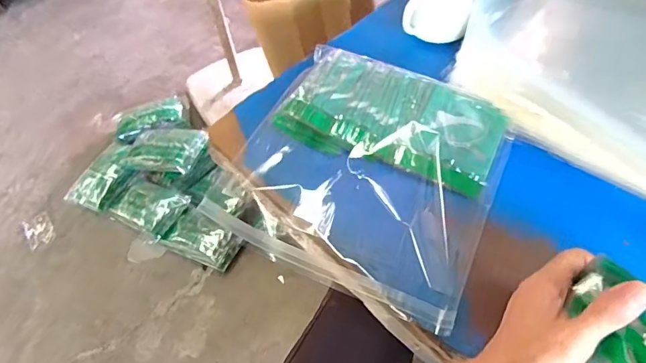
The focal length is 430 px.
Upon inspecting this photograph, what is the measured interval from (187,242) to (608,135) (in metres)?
1.083

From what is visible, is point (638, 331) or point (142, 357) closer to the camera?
point (638, 331)

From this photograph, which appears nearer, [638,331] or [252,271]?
[638,331]

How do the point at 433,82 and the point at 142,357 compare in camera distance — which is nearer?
the point at 433,82

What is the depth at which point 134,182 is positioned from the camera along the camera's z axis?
140.3 cm

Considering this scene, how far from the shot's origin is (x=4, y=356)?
1.189 metres

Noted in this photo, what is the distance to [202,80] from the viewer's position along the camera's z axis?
1569mm

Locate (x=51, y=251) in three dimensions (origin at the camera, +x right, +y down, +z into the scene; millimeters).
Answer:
(-857, 221, 1360)

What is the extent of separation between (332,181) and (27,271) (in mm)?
1255

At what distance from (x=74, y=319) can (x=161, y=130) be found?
64.4 cm

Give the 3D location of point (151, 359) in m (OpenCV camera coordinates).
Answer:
(-0.473, 0.493, 1.187)

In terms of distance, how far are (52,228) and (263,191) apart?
45.54 inches

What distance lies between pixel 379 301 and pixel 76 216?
125.1cm

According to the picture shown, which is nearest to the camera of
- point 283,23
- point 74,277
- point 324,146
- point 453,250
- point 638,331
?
point 638,331

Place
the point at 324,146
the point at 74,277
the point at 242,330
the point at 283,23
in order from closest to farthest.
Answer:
the point at 324,146 < the point at 283,23 < the point at 242,330 < the point at 74,277

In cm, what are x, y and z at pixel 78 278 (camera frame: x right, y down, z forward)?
(-73.9, 29.3, 130.1)

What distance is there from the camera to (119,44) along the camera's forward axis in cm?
169.9

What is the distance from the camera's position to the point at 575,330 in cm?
29.7

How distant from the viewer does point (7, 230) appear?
139.6cm

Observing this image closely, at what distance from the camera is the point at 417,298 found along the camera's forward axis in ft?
1.457

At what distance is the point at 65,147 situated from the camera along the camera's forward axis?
4.957 ft

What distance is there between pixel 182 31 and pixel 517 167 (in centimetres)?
149.1

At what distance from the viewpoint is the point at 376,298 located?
1.535 feet
